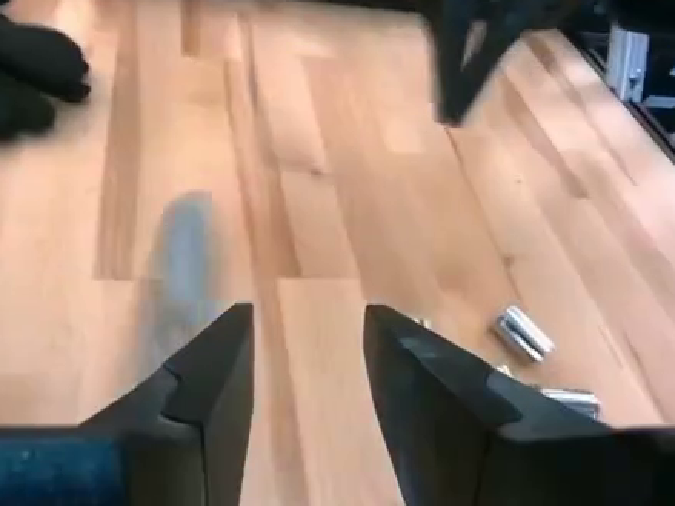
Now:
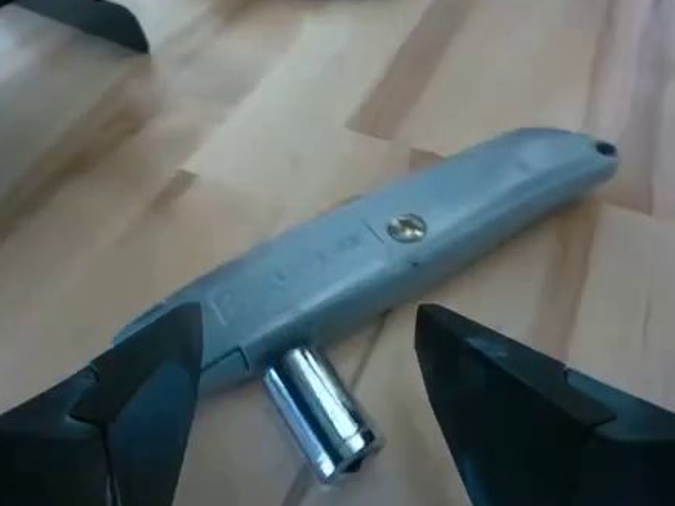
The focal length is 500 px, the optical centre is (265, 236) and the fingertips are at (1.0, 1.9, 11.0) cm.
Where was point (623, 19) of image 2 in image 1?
[240, 121]
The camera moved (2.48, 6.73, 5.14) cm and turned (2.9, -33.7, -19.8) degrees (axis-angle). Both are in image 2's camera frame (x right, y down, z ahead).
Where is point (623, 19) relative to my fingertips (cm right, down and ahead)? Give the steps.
Same point in image 1: (240, 121)
Lens distortion: small
With the camera's turn undone = (240, 121) rotated by (-2.9, 33.7, 19.8) degrees = (603, 185)
Shift in y = 185 - 19 = 166 px
Pixels from centre = 185 - 236 = -51 px
Depth = (focal length × move down - pixels from centre × move ahead) / shift = (500 × 6.73 - (-51) × 5.14) / 166 = (3365 - (-262.14)) / 166 = 3627.14 / 166 = 21.9 cm
Right of the camera ≈ 15.9 cm
Down from the camera ≈ -9.6 cm
From the fingertips = (right, down, depth) - fingertips = (15.9, -9.6, 21.9) - (1.0, 1.9, 11.0) = (14.9, -11.5, 10.9) cm
Between the fingers? no
